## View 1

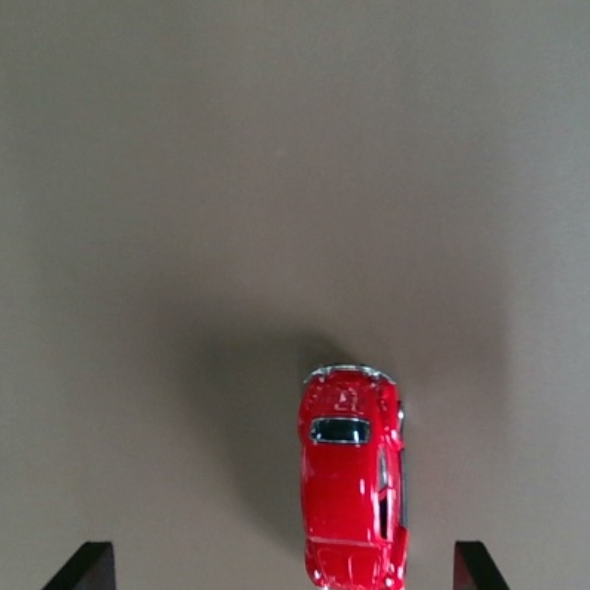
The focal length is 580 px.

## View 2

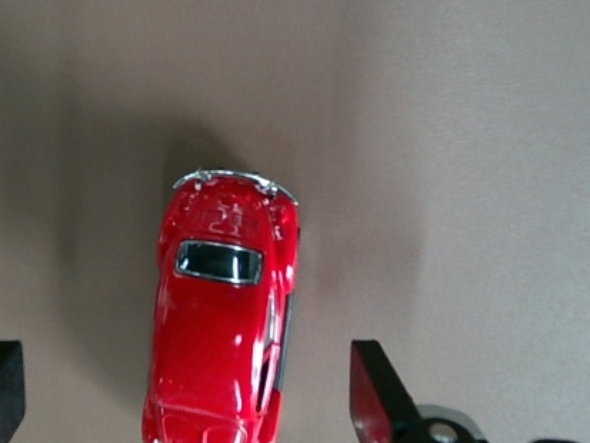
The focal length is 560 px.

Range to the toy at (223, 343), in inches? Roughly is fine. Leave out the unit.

6

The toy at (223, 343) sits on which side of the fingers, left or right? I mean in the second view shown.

right

